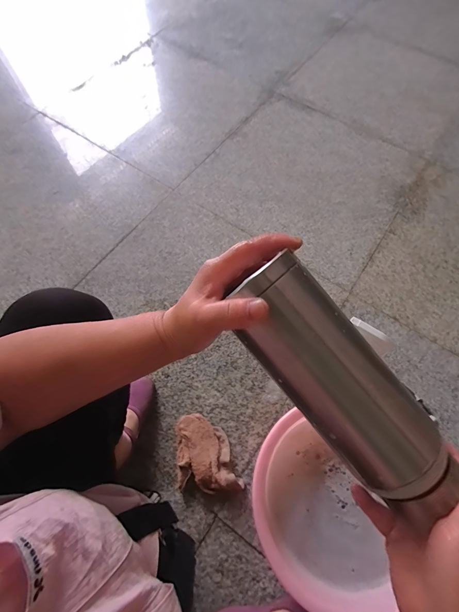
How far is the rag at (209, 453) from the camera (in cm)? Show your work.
Edges: (203, 416), (203, 491)
Real span ≈ 15.7 cm
Span in pixels = 491 - 416 = 75 px
Focal length ≈ 290 px
Depth = focal length · real span / span in pixels = 290 · 15.7 / 75 = 60.7 cm
